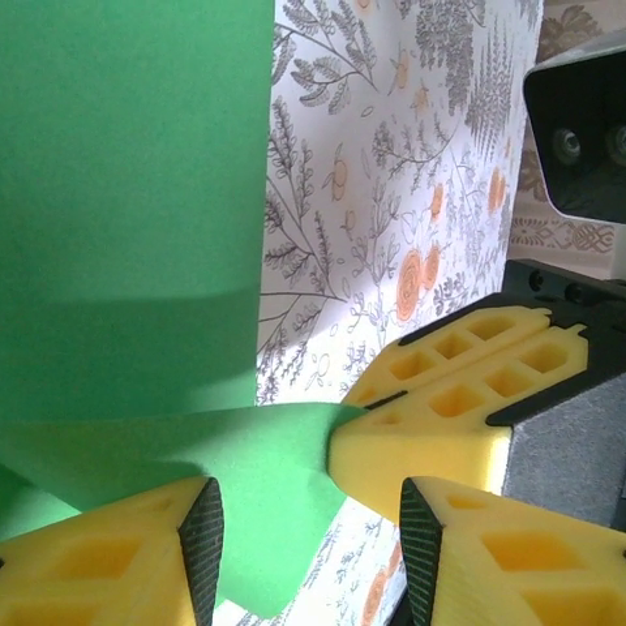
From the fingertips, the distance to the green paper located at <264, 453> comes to 16 mm.
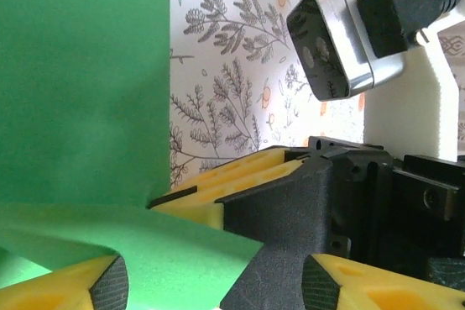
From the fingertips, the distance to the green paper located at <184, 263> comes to 10 mm.
